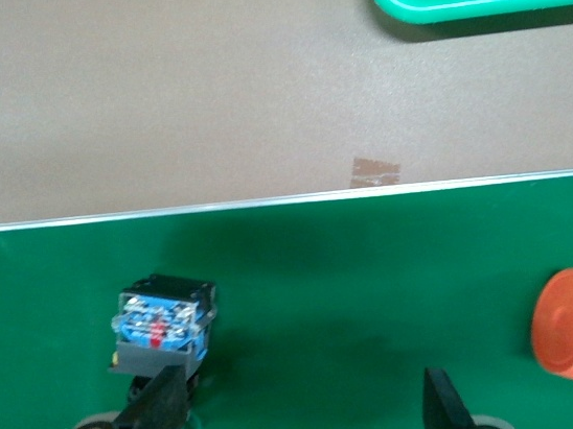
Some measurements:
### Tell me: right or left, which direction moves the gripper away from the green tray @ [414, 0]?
Left

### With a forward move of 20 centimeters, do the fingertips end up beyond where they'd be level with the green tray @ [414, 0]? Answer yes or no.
Yes

